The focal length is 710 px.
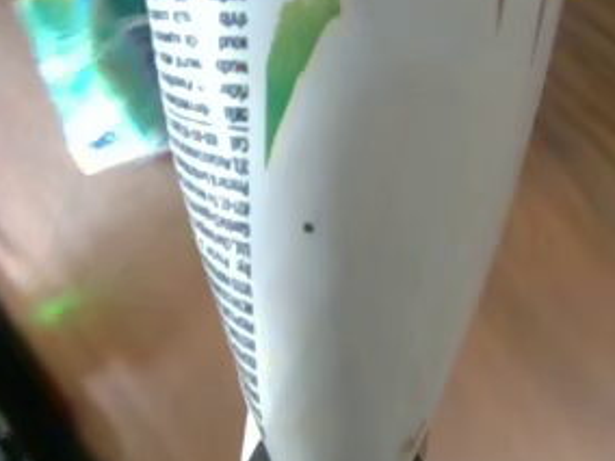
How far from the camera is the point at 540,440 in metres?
0.214

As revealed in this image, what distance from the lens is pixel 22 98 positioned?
344 millimetres

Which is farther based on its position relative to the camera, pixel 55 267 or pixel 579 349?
pixel 55 267

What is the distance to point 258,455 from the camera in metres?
0.086

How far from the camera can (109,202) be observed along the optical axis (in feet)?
1.057

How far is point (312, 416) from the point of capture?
0.217 ft

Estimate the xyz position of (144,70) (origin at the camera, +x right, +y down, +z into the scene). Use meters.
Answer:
(-0.058, -0.057, 0.251)

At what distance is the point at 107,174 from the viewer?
1.041 feet

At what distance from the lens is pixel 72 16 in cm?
24.9

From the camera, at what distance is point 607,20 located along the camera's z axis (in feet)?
0.555

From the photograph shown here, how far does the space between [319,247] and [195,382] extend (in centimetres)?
27.1

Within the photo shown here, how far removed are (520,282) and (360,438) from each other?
14.9 centimetres

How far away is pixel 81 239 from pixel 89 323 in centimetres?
4.6

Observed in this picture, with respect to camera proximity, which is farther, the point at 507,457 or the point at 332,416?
the point at 507,457

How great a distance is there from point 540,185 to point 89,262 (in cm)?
23.2

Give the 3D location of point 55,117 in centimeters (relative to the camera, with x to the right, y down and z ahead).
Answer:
(-11.7, -5.3, 33.1)
